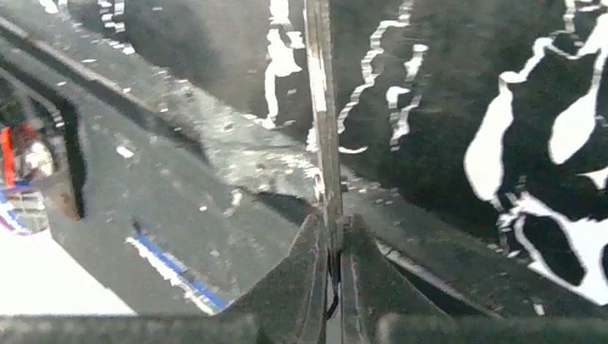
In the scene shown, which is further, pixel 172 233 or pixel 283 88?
pixel 172 233

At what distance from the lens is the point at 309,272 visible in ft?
0.329

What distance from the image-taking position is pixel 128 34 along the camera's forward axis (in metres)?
0.196

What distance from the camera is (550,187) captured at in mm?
107

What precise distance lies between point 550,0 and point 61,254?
13.13 inches

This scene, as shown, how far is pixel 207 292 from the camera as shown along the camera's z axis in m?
0.230

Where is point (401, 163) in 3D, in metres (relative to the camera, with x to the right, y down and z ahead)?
(0.025, -0.002, 0.131)

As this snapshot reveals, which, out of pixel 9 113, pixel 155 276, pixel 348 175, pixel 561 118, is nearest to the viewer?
pixel 561 118

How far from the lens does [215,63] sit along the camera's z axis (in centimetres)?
16.8

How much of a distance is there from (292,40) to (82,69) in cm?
16.3

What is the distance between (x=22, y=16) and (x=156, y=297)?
6.55 inches

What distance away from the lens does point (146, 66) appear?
22.4cm

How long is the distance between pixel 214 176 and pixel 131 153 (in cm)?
5.8

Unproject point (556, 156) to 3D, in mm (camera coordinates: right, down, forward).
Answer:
(51, -3, 103)

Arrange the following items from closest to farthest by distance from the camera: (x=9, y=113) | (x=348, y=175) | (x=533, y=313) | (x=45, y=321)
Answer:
(x=45, y=321) < (x=533, y=313) < (x=348, y=175) < (x=9, y=113)

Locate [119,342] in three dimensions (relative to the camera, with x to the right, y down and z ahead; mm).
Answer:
(-11, 10, 34)

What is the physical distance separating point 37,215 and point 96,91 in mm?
140

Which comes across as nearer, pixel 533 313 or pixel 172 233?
pixel 533 313

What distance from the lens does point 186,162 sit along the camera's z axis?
0.684 ft

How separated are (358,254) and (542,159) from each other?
4.3 centimetres

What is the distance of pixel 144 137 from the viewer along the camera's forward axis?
225mm

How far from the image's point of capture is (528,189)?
4.34 inches

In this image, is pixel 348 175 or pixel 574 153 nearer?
pixel 574 153
